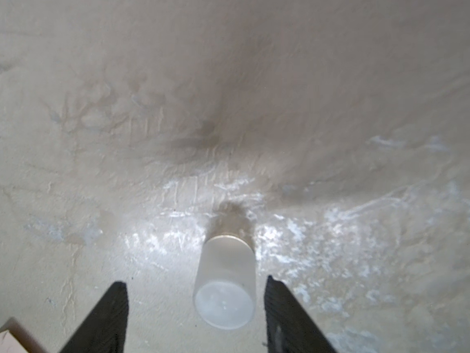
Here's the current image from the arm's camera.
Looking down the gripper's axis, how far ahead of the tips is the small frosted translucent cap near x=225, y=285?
0.9 centimetres.
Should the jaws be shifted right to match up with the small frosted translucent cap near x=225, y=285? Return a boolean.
True
